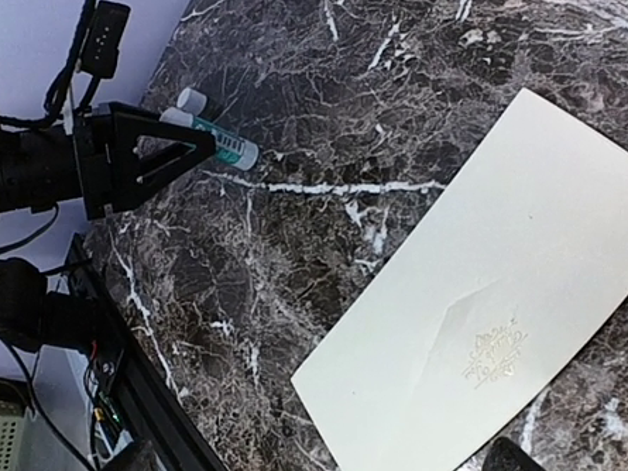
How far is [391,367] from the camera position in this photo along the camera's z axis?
243mm

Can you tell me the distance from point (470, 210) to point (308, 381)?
0.454 ft

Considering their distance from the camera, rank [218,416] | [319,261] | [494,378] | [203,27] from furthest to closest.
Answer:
[203,27] → [218,416] → [319,261] → [494,378]

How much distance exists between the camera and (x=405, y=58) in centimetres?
29.8

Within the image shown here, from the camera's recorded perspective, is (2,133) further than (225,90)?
No

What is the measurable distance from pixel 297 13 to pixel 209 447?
14.68 inches

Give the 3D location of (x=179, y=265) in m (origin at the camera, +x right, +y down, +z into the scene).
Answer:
(-0.122, 0.028, 0.427)

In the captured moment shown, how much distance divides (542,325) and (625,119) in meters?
0.104

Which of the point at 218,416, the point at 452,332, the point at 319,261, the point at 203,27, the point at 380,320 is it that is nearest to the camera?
the point at 452,332

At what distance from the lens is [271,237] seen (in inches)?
13.58

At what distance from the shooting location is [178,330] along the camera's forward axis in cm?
40.3

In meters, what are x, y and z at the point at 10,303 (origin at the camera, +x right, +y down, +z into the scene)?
(-0.304, 0.070, 0.417)

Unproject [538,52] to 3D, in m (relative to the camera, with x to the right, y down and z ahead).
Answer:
(0.122, -0.098, 0.230)

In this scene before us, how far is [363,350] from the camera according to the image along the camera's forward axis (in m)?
0.259

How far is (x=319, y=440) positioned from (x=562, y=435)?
0.465 feet

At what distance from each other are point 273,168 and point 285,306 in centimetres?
11.0

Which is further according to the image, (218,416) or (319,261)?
(218,416)

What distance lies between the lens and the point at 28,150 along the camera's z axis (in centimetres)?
28.6

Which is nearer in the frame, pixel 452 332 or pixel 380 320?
pixel 452 332

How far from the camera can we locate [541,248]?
20.4cm

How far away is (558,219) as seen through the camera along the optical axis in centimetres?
20.2

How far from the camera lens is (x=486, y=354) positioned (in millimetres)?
209

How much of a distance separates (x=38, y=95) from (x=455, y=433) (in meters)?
0.641
